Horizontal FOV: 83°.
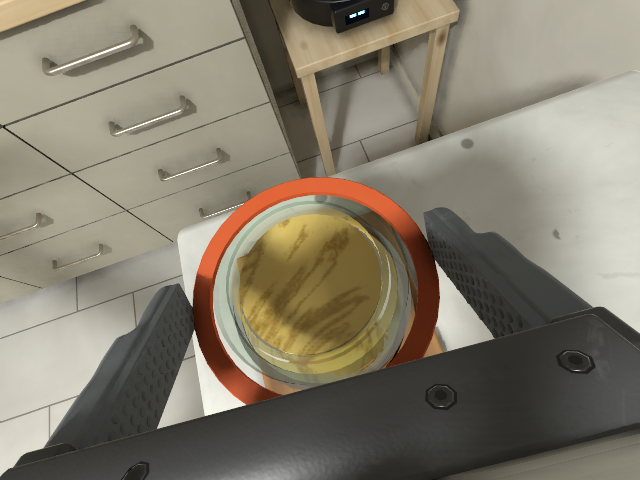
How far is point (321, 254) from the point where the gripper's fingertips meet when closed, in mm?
45

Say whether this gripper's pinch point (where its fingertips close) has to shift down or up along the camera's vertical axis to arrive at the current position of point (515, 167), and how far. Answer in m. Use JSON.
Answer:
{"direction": "up", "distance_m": 0.082}

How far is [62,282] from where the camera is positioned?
1380mm

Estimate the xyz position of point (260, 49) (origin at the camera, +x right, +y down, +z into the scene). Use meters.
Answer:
(-0.223, -0.715, 1.355)

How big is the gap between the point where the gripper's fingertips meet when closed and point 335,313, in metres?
0.04

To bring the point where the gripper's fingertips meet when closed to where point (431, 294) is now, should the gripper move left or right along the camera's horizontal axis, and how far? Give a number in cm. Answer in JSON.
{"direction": "right", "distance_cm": 5.0}

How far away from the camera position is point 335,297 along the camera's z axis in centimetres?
18.7

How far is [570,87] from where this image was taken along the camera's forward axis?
64.5cm

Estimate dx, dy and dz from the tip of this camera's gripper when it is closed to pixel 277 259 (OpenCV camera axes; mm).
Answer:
(-17, -1, 47)

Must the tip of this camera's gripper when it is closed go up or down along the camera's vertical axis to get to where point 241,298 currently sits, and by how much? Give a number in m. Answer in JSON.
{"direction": "down", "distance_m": 0.020}

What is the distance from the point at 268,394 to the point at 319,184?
0.09 m

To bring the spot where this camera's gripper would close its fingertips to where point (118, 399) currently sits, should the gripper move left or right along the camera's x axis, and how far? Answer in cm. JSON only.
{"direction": "left", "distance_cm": 4.8}

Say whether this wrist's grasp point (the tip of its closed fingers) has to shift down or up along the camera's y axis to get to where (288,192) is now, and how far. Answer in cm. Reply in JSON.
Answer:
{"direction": "up", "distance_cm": 3.4}

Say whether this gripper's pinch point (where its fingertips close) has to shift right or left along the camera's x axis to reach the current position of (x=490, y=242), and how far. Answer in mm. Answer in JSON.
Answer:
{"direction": "right", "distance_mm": 58}

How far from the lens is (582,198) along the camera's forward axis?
0.33m

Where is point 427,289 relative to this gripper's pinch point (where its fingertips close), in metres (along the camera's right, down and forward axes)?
(0.048, 0.008, -0.010)

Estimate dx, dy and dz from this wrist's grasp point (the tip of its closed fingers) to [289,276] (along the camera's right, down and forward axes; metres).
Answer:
(-0.010, 0.008, 0.042)

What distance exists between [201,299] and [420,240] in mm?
96

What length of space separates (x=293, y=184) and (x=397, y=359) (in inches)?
3.50

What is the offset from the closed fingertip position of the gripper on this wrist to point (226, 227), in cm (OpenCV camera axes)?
(-3.7, -1.7, 1.4)
